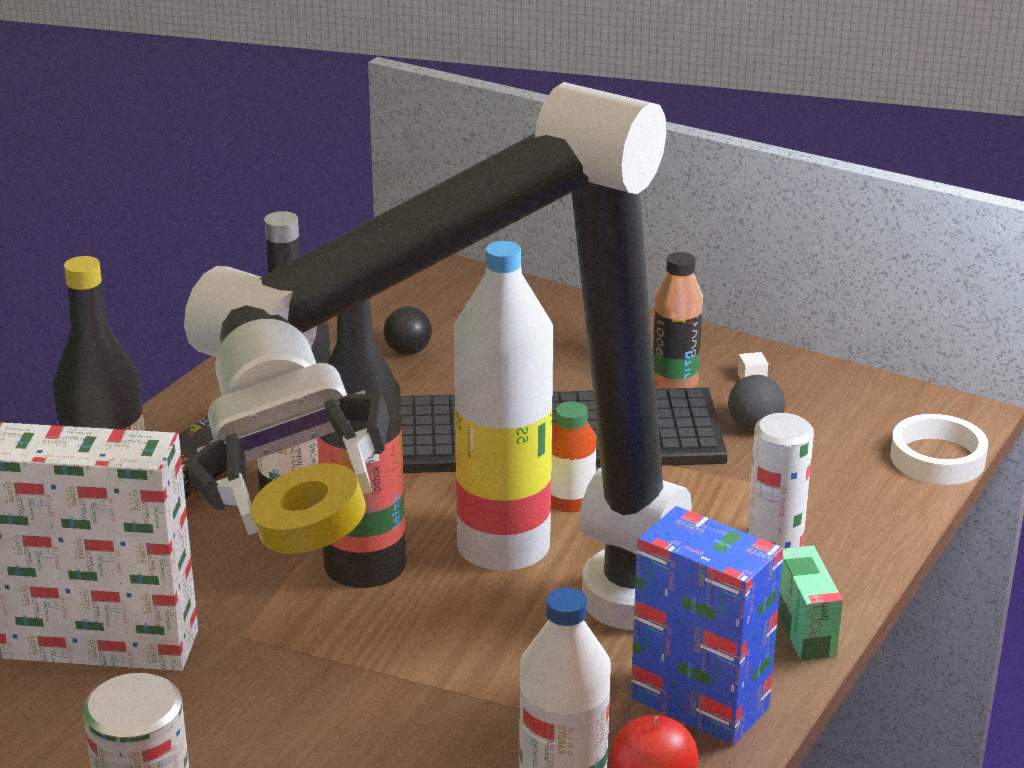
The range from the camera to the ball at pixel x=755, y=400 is 201cm.
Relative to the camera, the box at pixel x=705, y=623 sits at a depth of 159cm.
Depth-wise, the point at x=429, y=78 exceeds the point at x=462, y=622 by 52cm.
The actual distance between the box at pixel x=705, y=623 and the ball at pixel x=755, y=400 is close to 46cm.
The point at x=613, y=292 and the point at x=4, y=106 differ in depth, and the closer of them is the point at x=613, y=292.
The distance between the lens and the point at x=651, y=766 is 153cm.
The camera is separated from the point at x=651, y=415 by 165cm.
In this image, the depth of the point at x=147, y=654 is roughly 170cm.
